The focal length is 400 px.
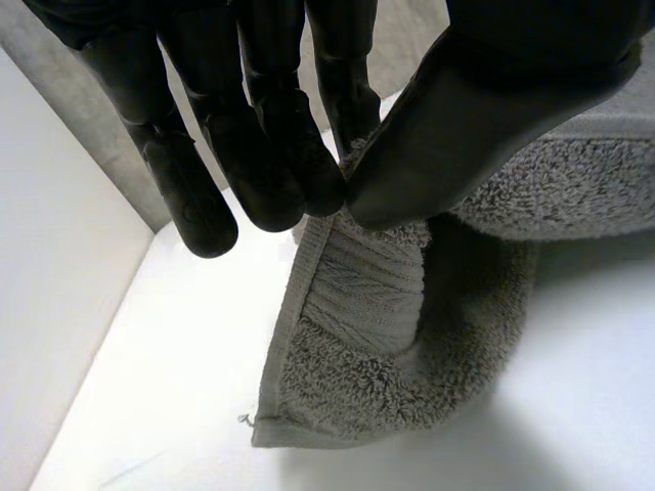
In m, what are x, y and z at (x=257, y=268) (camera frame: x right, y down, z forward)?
(-0.070, 0.019, 0.396)

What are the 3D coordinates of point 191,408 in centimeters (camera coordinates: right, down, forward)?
(-9.4, 11.1, 27.6)

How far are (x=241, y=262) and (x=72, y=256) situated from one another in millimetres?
216

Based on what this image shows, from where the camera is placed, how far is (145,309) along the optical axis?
454 mm

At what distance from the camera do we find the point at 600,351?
0.578 feet

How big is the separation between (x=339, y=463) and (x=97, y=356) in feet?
1.094

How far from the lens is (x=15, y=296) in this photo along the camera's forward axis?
0.368 m

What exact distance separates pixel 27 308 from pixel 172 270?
0.539 ft

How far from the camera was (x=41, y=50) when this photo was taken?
1.914ft

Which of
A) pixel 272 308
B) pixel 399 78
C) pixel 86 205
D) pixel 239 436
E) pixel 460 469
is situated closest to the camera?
pixel 460 469

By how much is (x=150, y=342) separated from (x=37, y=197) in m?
0.243

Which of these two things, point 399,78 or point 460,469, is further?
point 399,78

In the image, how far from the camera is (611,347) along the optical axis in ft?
0.574

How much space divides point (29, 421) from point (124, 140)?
0.473 m

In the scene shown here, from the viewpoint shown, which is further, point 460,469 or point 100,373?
point 100,373

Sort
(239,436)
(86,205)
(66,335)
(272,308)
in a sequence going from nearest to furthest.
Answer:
(239,436)
(272,308)
(66,335)
(86,205)

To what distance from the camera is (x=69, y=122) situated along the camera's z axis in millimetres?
628

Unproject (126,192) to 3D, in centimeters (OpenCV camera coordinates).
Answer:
(-34.9, -9.7, 69.0)

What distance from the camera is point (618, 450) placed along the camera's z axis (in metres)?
0.147

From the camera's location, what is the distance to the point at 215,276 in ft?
1.409

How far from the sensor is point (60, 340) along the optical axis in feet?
1.276

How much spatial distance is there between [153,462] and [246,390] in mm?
73

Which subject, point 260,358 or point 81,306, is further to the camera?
point 81,306
